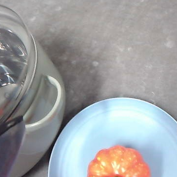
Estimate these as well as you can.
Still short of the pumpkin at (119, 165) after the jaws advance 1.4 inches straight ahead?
Yep.
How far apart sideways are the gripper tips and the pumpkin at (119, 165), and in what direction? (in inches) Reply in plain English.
It's 0.8 inches right.
